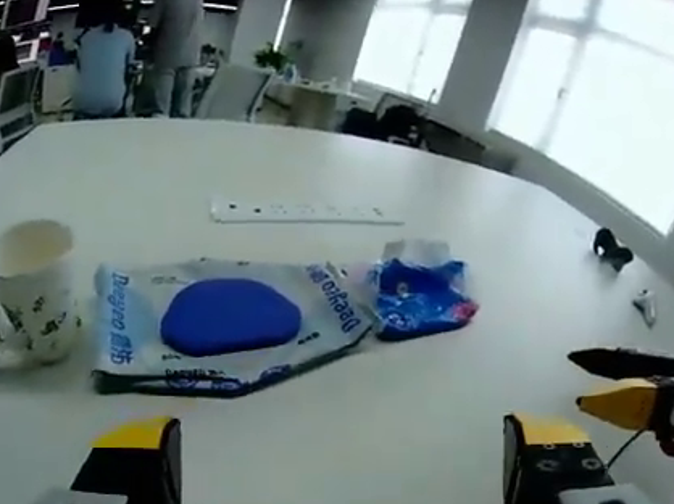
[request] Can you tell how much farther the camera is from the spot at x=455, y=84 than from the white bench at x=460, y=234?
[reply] 2.291 metres
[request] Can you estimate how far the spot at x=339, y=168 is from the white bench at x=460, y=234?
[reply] 0.287 metres
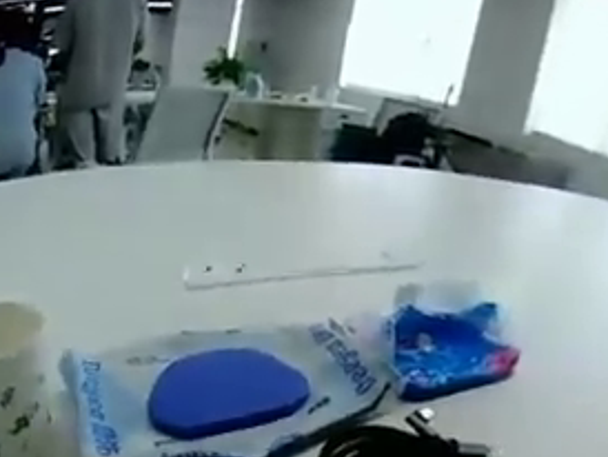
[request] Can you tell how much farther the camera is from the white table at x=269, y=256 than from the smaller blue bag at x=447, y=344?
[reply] 0.177 metres
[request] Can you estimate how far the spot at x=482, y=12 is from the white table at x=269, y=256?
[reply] 3.267 metres
